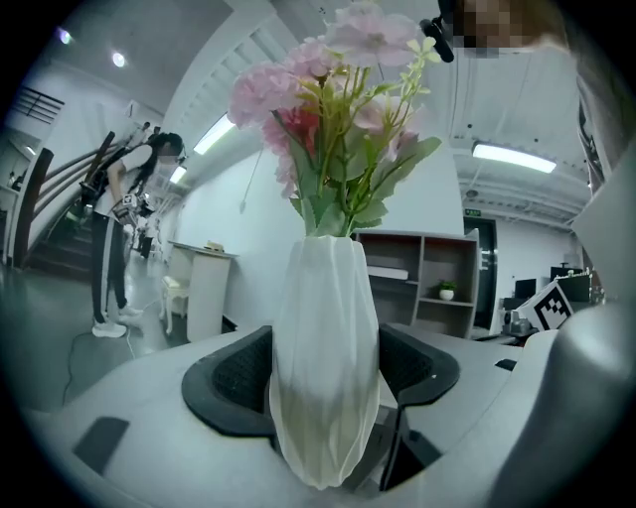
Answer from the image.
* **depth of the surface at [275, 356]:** 7 centimeters.
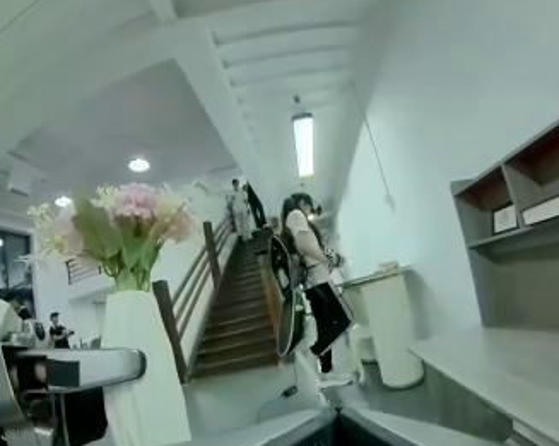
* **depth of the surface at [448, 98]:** 99 centimeters.
